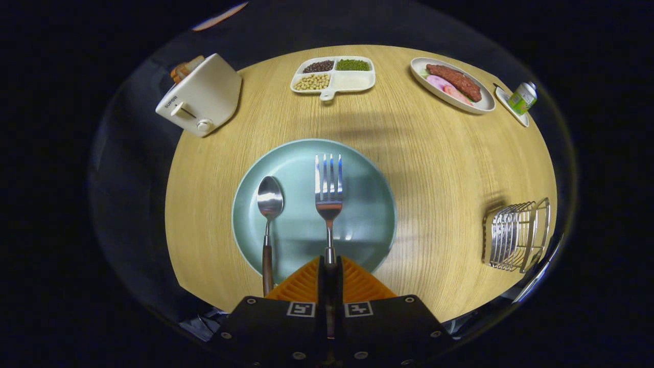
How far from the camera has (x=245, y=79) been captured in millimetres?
320

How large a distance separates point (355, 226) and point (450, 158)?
0.175 metres

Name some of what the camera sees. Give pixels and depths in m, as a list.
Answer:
- plate [368, 168]: 0.188 m
- wood-grain table [434, 153]: 0.199 m
- fork [329, 197]: 0.157 m

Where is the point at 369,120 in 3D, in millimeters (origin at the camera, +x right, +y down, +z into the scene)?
(56, -120, 226)

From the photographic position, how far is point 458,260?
6.43 inches

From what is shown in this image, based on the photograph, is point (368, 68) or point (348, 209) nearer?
point (348, 209)

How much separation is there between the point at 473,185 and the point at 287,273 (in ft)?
0.963

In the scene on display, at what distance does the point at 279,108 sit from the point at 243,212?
21.5cm

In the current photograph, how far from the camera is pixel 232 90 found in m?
0.252

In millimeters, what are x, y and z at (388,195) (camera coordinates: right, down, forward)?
(62, 6, 176)

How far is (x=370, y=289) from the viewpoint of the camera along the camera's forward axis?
0.281 ft

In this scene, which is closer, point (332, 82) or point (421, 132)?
point (421, 132)

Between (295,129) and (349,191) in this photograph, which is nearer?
(349,191)

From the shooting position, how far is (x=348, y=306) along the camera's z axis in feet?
0.206

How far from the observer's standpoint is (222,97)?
21.4 centimetres

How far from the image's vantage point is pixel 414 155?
204 millimetres

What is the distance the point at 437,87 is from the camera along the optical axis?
193 mm

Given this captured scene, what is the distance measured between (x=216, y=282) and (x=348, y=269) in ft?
0.888
